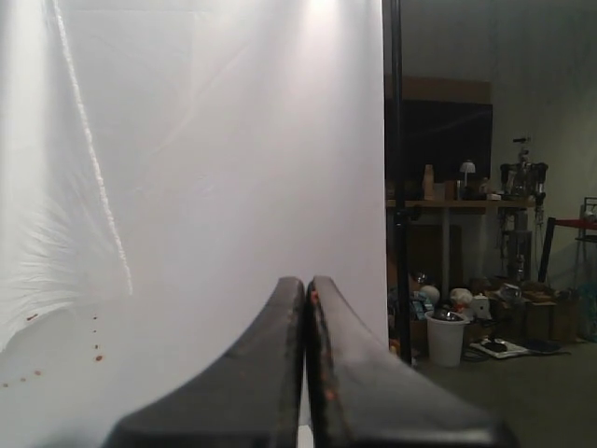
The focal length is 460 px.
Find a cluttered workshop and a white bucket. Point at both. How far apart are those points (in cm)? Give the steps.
Cluttered workshop: at (492, 154), depth ≈ 355.6 cm
White bucket: at (444, 335), depth ≈ 295.1 cm
Difference across the image ≈ 134.2 cm
Depth difference = 355.6 - 295.1 = 60.5 cm
Total distance = √(difference across the image² + depth difference²) = √(134.2² + 60.5²) = 147.2 cm
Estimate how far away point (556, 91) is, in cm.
361.0
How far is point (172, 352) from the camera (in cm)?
71.2
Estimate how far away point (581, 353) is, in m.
3.09
